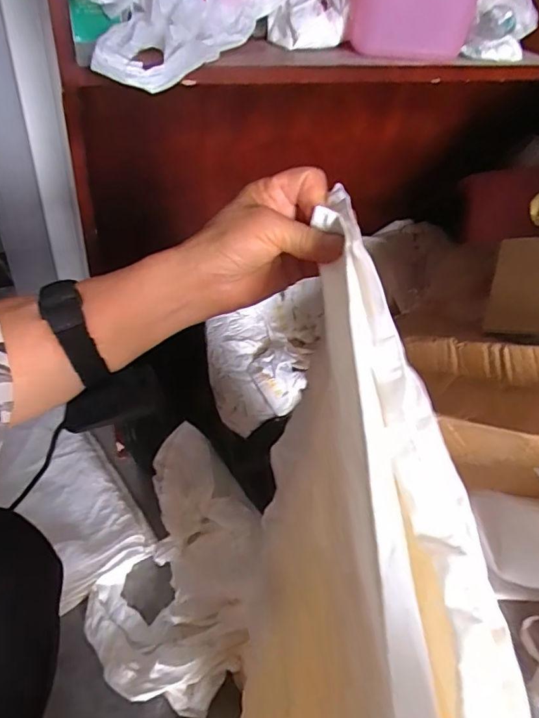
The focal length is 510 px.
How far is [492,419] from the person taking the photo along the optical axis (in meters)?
0.512

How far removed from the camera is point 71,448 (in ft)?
2.576

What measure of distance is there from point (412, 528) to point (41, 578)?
10.95 inches

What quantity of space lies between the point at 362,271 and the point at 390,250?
771 millimetres

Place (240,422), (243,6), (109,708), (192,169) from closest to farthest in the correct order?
(243,6), (109,708), (240,422), (192,169)

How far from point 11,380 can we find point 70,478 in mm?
496

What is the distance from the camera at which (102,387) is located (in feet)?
1.145

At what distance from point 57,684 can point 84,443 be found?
1.029 feet

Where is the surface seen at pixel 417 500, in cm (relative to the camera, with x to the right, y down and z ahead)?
(6.2, 5.9, 21.8)

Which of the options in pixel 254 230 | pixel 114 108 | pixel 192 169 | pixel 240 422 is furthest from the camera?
pixel 192 169

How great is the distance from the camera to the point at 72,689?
0.612 metres

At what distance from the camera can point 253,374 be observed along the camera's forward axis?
877 mm

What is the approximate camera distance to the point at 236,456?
2.570 ft

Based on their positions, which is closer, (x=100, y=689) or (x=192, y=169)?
(x=100, y=689)

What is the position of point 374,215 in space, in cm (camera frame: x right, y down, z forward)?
(25.0, -34.5, 119.6)

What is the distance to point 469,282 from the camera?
2.414ft

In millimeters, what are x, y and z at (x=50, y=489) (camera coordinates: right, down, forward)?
(-321, 190, 744)

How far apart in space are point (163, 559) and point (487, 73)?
698 millimetres

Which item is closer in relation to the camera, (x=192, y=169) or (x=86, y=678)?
(x=86, y=678)

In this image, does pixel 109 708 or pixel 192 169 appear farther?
pixel 192 169

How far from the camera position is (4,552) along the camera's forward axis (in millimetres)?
355

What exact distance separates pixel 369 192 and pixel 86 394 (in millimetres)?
952

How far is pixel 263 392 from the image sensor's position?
0.880 metres
